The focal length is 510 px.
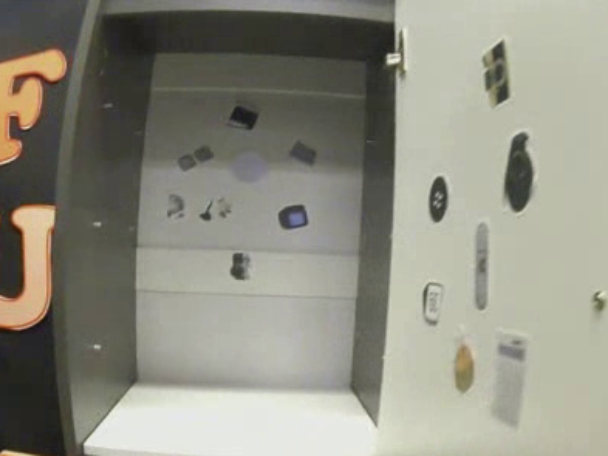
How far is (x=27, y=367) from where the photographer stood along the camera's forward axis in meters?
0.702

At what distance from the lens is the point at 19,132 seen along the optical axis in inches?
28.89

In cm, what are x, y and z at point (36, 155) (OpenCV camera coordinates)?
(-42.5, -14.6, 72.9)

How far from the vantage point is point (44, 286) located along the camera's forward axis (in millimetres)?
719

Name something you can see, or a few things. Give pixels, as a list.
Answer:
- shoe cabinet [231,257]
- cabinet door [540,226]

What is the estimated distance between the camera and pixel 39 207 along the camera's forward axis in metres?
0.727

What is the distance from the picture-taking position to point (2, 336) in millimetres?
707

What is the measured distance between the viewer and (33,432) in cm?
68.8

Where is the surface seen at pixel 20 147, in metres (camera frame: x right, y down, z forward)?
(-0.457, -0.165, 0.729)

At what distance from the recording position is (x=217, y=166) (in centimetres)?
59.0

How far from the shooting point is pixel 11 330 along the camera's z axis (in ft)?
2.321
